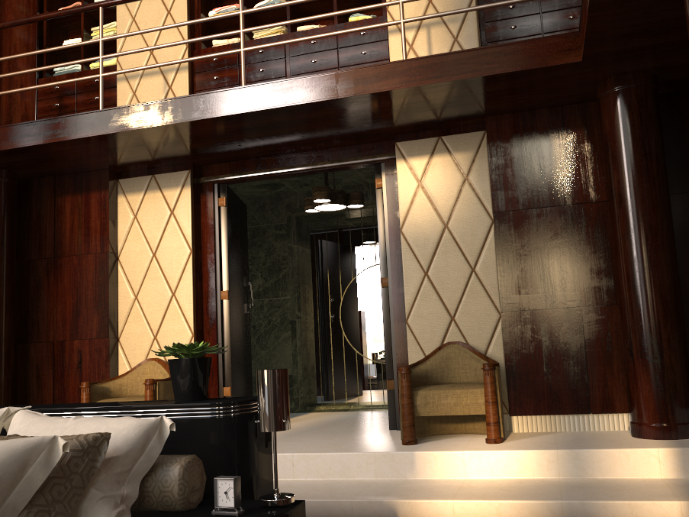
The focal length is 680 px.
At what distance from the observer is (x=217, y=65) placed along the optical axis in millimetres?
4967

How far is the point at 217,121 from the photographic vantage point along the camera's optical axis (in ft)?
13.4

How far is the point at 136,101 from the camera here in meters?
5.06

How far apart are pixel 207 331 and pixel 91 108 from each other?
77.7 inches

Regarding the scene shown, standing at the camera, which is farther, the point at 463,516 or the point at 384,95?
the point at 384,95

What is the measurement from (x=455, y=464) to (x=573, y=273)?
1351mm

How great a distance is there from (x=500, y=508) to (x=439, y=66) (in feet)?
7.36

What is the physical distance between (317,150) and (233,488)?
125 inches

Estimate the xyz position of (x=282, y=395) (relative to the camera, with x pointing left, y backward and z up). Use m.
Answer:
(0.18, -2.00, -0.40)

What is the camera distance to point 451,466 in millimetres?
3382

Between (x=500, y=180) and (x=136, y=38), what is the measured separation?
9.66ft

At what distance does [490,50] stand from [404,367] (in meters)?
1.77

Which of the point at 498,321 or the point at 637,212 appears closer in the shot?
the point at 637,212

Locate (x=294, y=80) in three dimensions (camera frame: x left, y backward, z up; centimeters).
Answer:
(29, -388, 102)

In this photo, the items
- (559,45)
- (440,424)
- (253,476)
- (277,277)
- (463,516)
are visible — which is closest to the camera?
(253,476)

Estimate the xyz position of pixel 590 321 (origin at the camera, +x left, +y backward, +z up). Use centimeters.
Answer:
(-142, -388, -37)

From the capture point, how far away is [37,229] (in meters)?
5.06

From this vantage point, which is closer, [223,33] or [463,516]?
[463,516]

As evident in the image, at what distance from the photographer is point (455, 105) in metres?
3.97

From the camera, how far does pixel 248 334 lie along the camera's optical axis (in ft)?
17.9

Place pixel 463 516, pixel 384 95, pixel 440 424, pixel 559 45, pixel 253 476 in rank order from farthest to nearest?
pixel 440 424 > pixel 384 95 > pixel 559 45 > pixel 463 516 > pixel 253 476

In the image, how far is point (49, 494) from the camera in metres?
1.71

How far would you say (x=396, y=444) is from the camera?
147 inches
